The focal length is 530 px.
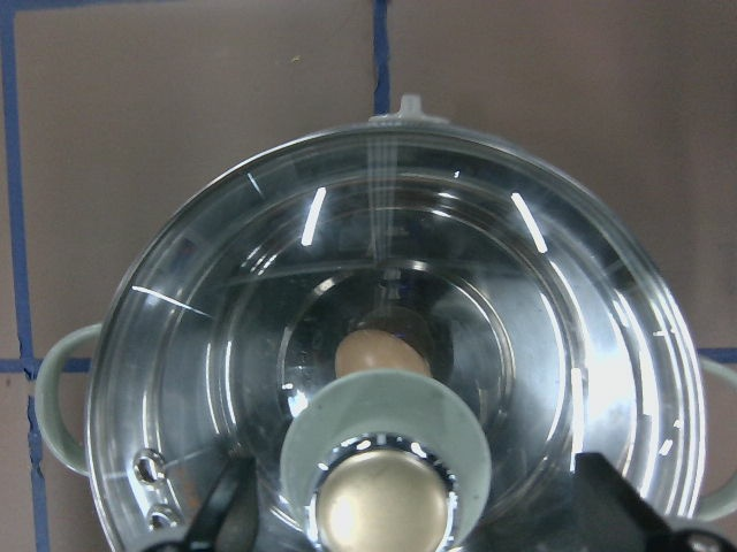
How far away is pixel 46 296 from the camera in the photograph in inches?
13.88

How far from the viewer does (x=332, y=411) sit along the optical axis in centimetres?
16.6

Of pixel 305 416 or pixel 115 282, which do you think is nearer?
pixel 305 416

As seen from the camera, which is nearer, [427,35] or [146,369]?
[146,369]

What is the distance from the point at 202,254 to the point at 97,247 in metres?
0.17

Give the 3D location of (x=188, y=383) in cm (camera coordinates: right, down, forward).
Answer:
(-8.5, 5.1, 24.2)

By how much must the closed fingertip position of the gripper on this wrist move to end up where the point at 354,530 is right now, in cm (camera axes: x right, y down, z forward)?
(-1.7, 1.3, -1.0)

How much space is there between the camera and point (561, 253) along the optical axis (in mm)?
222

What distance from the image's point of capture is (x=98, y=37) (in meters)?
0.34

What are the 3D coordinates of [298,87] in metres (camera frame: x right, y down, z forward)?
(-0.048, -0.116, 0.334)

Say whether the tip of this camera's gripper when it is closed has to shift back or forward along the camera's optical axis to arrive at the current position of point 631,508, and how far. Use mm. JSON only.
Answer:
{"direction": "back", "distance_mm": 44}

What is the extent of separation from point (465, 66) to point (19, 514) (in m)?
0.42

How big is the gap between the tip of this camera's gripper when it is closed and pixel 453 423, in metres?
0.02

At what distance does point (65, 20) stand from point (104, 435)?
0.28m

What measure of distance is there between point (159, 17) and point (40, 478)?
1.043 ft

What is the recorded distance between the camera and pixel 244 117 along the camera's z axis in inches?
13.29

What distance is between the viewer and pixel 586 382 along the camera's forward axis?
242mm

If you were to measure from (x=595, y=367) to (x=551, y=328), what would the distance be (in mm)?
28

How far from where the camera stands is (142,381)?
0.22 metres

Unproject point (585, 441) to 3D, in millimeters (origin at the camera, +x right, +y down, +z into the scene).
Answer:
(96, 77, 243)

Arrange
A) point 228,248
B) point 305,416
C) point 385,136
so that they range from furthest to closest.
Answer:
point 228,248 → point 385,136 → point 305,416

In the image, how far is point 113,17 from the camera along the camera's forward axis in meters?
0.34

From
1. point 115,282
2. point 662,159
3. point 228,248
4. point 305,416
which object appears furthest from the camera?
point 115,282

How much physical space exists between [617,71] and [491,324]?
18.0cm

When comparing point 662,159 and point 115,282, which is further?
point 115,282

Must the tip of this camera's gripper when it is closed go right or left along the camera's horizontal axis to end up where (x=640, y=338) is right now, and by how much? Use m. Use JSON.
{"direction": "right", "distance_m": 0.094}

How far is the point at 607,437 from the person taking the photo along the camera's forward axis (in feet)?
0.76
